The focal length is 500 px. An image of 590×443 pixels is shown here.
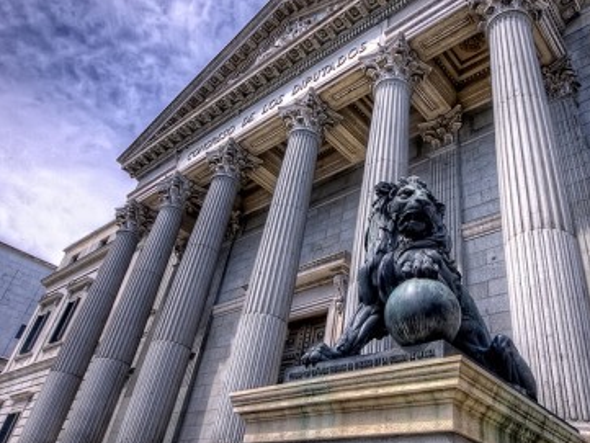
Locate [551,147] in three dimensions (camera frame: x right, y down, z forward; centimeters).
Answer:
(397, -114, 723)

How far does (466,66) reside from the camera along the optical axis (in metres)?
12.6

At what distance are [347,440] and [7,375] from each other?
2691 cm

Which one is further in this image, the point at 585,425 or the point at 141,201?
the point at 141,201

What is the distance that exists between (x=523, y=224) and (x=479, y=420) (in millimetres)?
4323

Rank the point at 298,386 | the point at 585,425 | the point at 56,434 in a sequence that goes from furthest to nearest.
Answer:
the point at 56,434
the point at 585,425
the point at 298,386

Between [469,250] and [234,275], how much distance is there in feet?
30.8

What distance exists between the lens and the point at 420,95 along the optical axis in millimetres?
12631

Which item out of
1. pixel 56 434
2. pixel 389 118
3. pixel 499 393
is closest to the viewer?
pixel 499 393

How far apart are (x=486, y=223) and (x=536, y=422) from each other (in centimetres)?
797

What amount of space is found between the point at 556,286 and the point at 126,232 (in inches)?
620

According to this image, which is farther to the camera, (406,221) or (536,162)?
(536,162)

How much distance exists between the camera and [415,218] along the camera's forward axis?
13.5 ft

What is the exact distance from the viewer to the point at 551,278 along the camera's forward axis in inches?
232

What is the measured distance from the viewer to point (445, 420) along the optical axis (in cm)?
270

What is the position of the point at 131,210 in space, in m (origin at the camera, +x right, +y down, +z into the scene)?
(-5.73, -0.46, 18.87)

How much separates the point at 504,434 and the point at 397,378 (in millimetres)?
758

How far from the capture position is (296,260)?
10.7 meters

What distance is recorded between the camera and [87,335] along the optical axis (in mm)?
16227

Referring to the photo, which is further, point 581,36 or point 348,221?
point 348,221

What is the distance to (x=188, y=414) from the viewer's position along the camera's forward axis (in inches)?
594

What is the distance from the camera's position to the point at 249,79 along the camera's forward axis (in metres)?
15.2

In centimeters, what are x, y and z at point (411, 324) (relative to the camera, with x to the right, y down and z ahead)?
(82, 72, 347)
